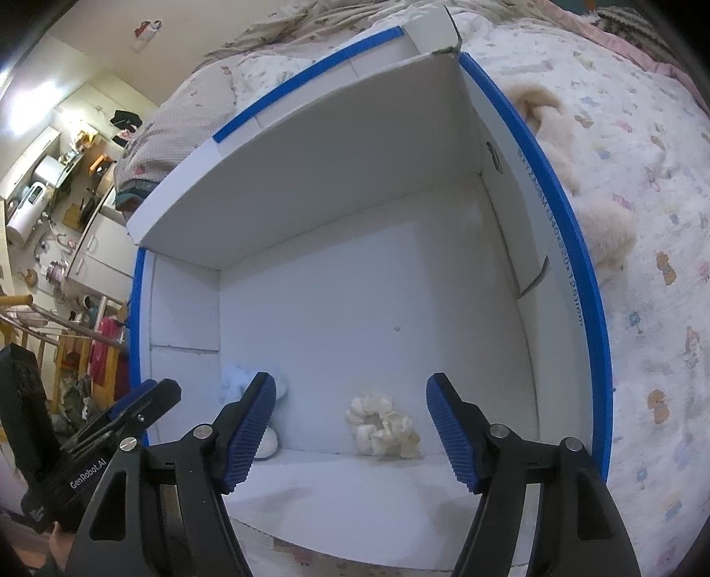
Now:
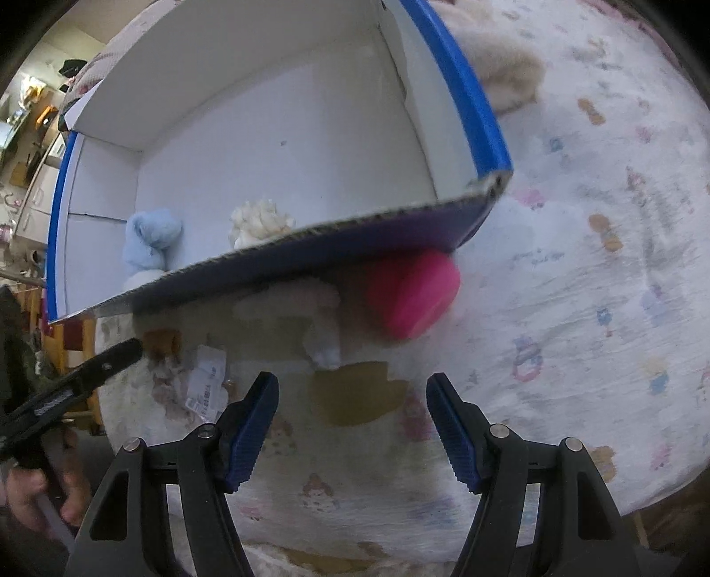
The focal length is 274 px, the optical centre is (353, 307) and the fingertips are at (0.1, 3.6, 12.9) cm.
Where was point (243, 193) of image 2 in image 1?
[350, 365]
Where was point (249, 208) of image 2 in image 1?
[369, 400]
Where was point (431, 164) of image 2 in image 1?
[537, 379]
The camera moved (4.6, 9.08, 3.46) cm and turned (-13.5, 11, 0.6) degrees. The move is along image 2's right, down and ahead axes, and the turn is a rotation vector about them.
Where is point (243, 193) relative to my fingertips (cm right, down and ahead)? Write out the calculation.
Match in image 1: (350, 365)
Lens distortion: too large to triangulate
Depth ≈ 18.9 cm
Right of the camera ≈ -8.6 cm
Down from the camera ≈ -9.0 cm
Offset = (right, down, depth) − fingertips = (-8.6, -9.0, 18.9) − (0.1, 3.6, 12.9) = (-8.7, -12.6, 6.0) cm
Would closing now pinch that exact spot? no
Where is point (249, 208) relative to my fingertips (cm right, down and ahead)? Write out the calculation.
Match in image 1: (369, 400)
Lens distortion: too large to triangulate
Depth ≈ 17.6 cm
Right of the camera ≈ -7.4 cm
Down from the camera ≈ -7.1 cm
Offset = (right, down, depth) − fingertips = (-7.4, -7.1, 17.6) − (0.1, 3.6, 12.9) = (-7.5, -10.7, 4.7) cm
Would closing now pinch that exact spot? no
